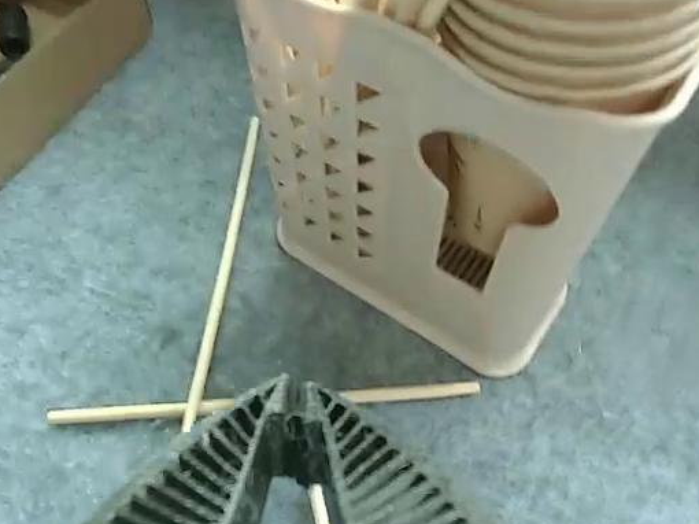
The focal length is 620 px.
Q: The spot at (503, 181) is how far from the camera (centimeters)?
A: That's 20.2 cm.
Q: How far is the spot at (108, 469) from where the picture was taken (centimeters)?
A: About 26.2 cm.
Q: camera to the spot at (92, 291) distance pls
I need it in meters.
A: About 0.309 m.
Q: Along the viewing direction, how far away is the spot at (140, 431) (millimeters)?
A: Roughly 271 mm from the viewpoint.
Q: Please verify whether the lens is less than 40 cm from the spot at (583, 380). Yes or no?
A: Yes.
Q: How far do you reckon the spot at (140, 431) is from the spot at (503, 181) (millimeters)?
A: It's about 188 mm.
